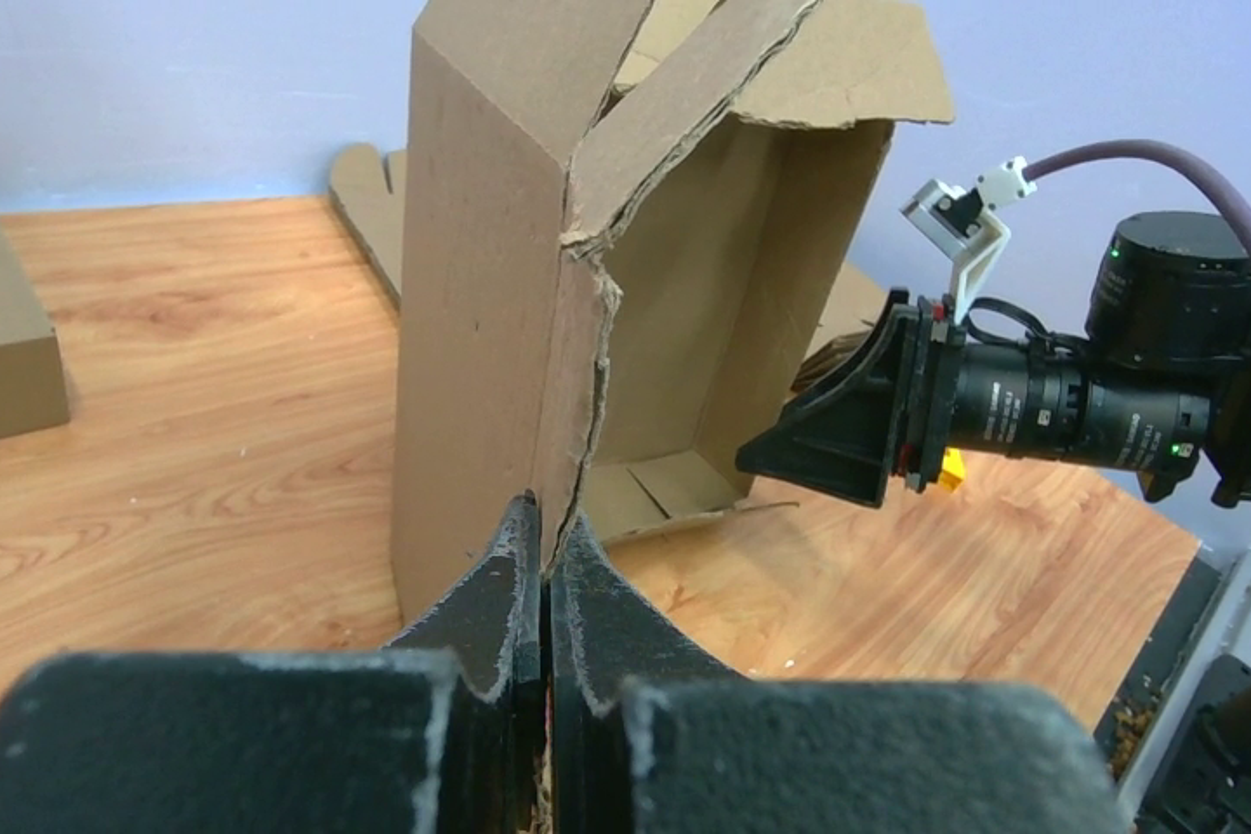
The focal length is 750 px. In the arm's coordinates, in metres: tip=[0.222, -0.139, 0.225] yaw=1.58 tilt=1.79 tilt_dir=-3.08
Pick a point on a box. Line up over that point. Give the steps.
Box: pixel (650, 146)
Where the gripper would land: (547, 512)
Offset right in the image ≈ -0.003 m
Offset up in the image ≈ 0.006 m
Image right, in the arm's axes = (cos(yaw), sin(yaw)) = (cos(1.58), sin(1.58)) = (-0.009, 1.000)
Image up, in the arm's axes = (-sin(yaw), cos(yaw)) = (-1.000, -0.009)
Move = offset right × image right + offset up × image up = -0.003 × (-0.009, 1.000) + 0.006 × (-1.000, -0.009) = (-0.006, -0.003) m
Target = tip + move = (0.222, -0.139) + (-0.006, -0.003) = (0.216, -0.142) m
Length of the move = √((-0.006)² + (-0.003)²) = 0.007 m
Lined up already (within 0.02 m)? 0.007 < 0.02, so yes
